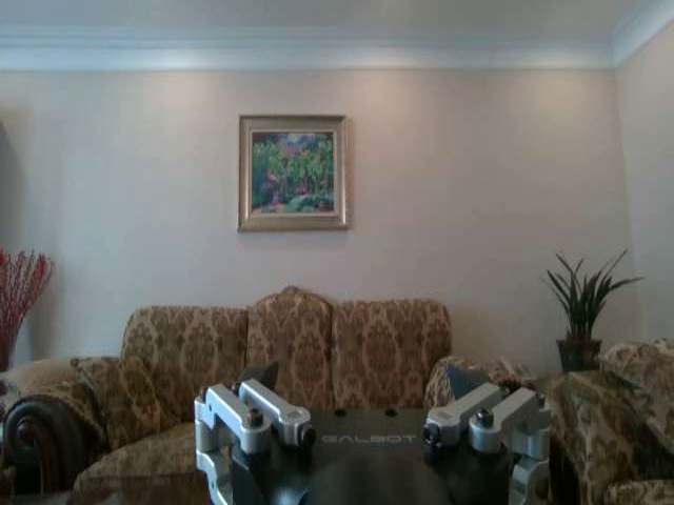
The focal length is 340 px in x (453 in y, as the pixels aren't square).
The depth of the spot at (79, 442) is 1432 millimeters.
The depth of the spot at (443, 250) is 2500 millimeters.
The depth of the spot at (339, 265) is 2456 millimeters.
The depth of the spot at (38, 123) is 2440 millimeters.
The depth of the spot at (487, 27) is 2531 millimeters.
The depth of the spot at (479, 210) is 2544 millimeters.
